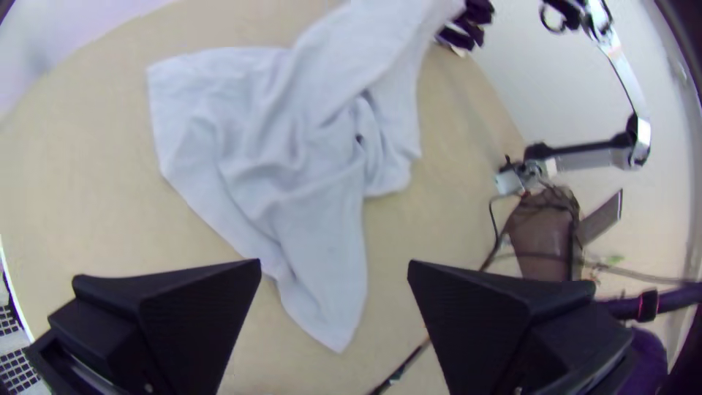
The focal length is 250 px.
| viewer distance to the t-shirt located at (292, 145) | 32 centimetres |
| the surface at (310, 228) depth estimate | 31 centimetres |
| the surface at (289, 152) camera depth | 32 centimetres |
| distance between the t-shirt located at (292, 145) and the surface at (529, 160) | 49 centimetres |
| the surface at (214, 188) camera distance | 28 centimetres |
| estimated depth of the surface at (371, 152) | 37 centimetres |
